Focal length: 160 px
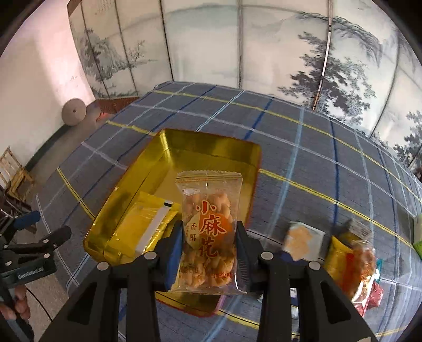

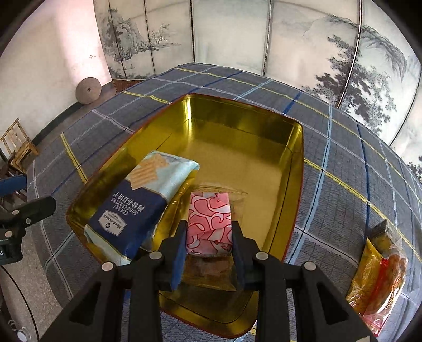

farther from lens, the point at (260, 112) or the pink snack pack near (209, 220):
point at (260, 112)
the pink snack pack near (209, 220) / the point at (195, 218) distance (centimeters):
1
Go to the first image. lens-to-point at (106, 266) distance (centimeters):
6
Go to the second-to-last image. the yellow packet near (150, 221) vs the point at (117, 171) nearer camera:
yellow packet near (150, 221)
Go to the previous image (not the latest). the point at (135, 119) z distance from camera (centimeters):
40
